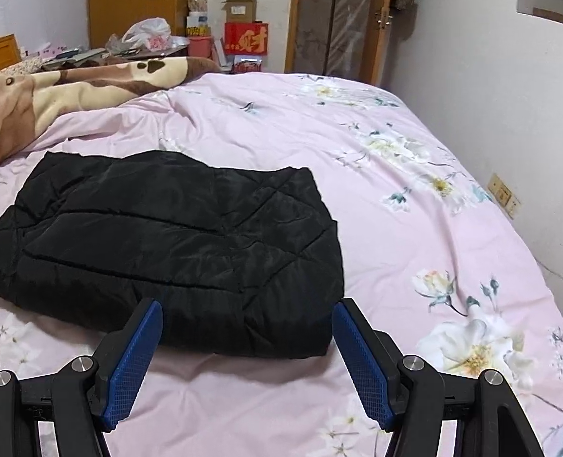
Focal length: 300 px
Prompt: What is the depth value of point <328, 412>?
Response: 0.278m or so.

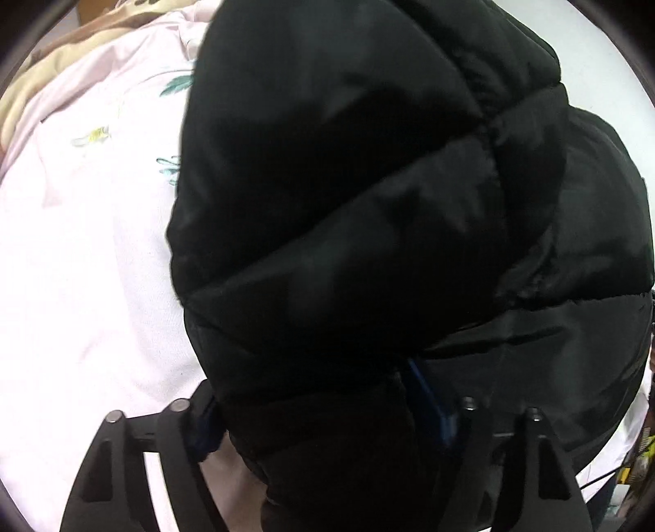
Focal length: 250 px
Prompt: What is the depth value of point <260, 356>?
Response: 0.081m or so.

